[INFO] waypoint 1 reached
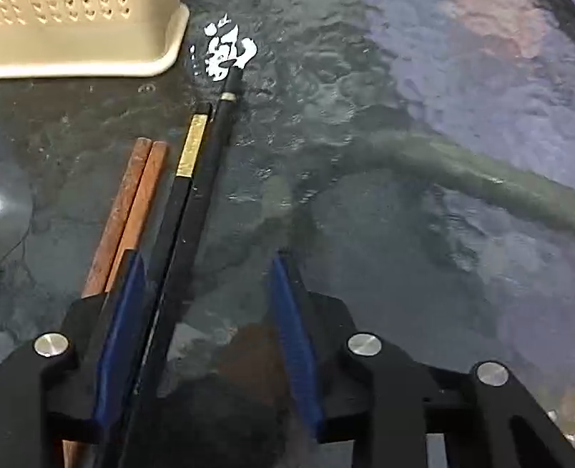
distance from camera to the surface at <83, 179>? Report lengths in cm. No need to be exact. 17 cm
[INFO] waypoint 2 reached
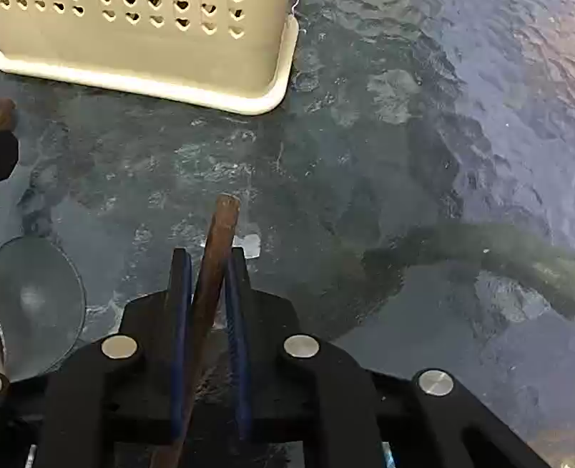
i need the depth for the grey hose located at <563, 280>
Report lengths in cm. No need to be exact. 15 cm
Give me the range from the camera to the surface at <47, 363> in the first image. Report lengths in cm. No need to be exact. 7 cm
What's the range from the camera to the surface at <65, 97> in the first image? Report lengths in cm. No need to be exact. 20 cm
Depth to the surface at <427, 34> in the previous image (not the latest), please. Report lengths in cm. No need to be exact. 23 cm
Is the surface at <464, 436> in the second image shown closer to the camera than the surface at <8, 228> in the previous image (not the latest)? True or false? true
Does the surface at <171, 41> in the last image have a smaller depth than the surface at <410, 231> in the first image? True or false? true
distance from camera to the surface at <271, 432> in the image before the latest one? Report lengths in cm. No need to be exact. 13 cm
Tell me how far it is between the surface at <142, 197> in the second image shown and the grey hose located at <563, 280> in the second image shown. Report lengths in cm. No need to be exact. 16 cm
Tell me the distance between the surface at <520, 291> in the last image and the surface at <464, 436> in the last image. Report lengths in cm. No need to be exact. 10 cm
